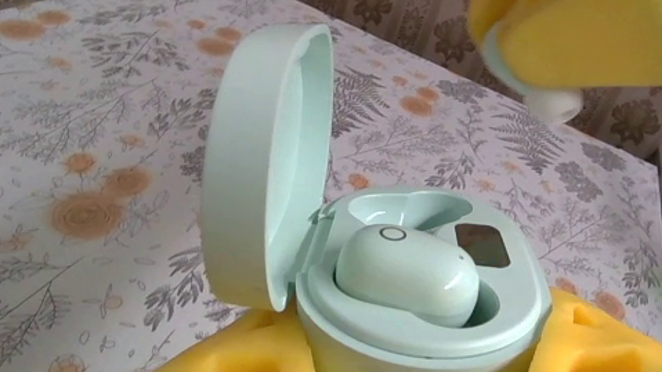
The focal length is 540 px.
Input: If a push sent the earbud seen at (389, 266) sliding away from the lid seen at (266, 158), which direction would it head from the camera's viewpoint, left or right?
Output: right
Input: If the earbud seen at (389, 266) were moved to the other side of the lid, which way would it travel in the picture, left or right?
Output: left
